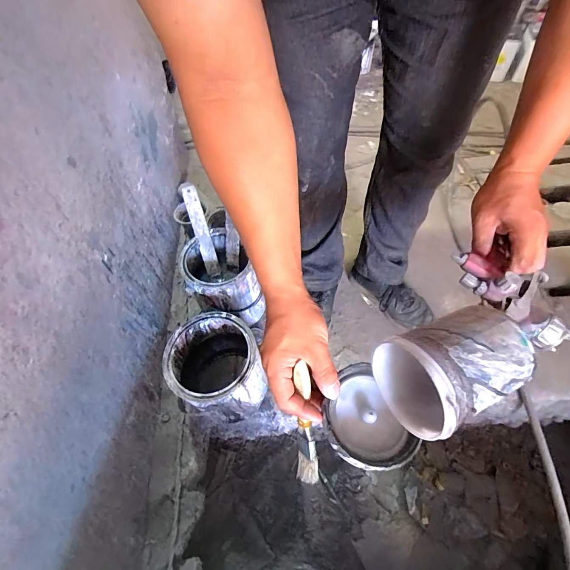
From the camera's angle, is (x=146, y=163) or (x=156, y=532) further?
(x=146, y=163)

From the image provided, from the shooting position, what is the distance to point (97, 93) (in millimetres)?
606

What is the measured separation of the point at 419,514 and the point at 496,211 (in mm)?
771

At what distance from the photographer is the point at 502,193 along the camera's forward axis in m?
0.361

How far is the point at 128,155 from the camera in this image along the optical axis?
71.0 cm

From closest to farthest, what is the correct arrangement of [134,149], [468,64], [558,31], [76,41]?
[558,31], [468,64], [76,41], [134,149]

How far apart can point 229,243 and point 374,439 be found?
536 millimetres

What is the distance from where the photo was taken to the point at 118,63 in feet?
2.343

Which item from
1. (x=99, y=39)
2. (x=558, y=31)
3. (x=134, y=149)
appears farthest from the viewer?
(x=134, y=149)

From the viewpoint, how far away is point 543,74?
1.071ft

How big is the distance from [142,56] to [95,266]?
2.290 feet

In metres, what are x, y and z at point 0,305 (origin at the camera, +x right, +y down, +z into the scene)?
(-0.295, 0.021, 0.334)

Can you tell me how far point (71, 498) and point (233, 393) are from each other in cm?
24.7

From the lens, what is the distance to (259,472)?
0.856 meters

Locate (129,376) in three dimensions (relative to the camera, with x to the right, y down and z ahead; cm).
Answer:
(-29.0, 17.1, 59.8)

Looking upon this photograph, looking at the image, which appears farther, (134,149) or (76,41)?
(134,149)

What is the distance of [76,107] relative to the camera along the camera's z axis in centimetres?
52.5

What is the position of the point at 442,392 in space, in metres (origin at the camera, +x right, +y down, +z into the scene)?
(0.122, 0.083, 0.250)

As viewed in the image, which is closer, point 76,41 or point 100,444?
point 100,444

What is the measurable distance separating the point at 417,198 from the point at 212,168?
462 millimetres

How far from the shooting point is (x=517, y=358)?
0.280 metres

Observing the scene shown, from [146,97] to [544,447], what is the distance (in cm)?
125.7

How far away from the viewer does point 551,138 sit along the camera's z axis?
1.114 feet
